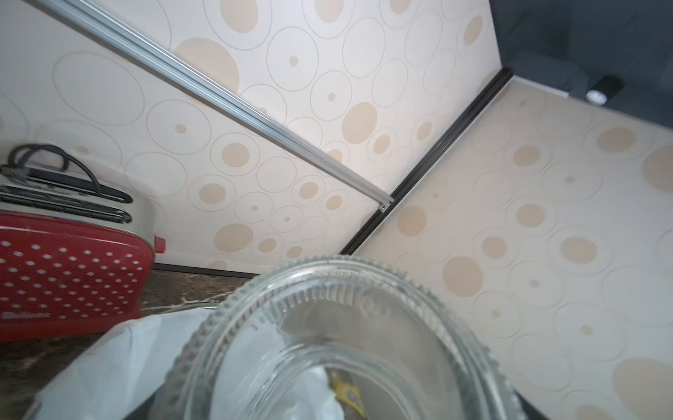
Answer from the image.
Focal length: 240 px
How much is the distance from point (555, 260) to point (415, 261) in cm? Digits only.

33.7

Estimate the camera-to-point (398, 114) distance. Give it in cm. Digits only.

66.4

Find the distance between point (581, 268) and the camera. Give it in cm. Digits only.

52.1

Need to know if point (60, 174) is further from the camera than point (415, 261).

no

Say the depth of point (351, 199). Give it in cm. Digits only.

79.5

